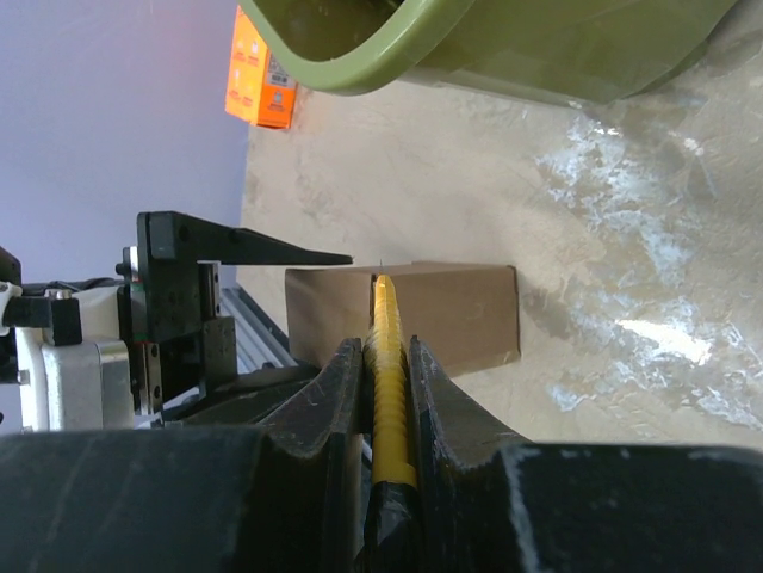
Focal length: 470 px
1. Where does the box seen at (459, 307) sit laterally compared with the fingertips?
4.1 cm to the right
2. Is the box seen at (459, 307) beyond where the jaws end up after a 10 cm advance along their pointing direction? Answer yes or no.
No
